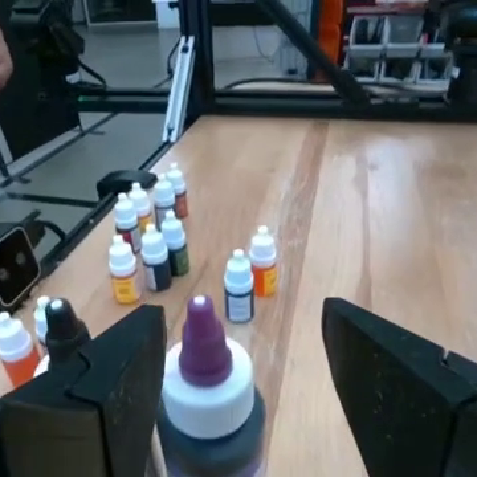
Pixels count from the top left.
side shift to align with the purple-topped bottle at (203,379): 1 cm to the left
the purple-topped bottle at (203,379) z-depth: 12 cm
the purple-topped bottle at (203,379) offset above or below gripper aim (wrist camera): 2 cm down
